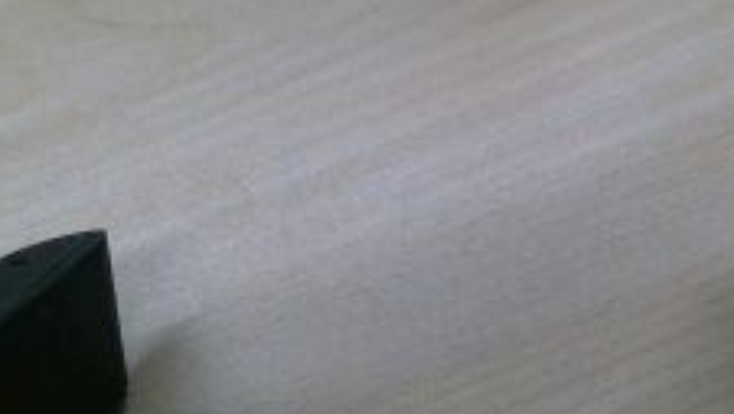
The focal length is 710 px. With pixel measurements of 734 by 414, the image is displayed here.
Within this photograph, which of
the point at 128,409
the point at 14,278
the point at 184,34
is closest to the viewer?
the point at 14,278

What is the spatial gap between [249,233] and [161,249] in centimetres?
1.8

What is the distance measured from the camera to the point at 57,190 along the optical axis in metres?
0.150

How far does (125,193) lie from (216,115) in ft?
0.086

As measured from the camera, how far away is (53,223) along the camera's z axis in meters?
0.146

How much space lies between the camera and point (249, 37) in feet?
0.555

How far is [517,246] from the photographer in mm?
141

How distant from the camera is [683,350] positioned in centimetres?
12.9

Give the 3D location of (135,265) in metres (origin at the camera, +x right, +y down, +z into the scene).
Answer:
(-0.046, 0.012, 0.141)

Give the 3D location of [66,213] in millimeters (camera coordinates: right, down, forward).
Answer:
(-62, 1, 147)

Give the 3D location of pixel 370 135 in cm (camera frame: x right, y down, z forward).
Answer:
(0.1, -1.6, 15.5)

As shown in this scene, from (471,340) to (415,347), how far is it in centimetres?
1.0

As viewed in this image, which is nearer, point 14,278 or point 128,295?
point 14,278

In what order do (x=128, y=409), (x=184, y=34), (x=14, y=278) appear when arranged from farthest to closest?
(x=184, y=34)
(x=128, y=409)
(x=14, y=278)

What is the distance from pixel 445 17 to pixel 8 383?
0.130 metres

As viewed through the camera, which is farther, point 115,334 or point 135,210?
point 135,210

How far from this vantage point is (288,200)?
0.483ft

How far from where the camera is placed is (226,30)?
17.0 cm

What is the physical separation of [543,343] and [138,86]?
0.105 m

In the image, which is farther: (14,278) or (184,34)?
(184,34)

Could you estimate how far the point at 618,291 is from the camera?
0.136 meters

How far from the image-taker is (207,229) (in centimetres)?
14.5

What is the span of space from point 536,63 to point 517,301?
0.195ft
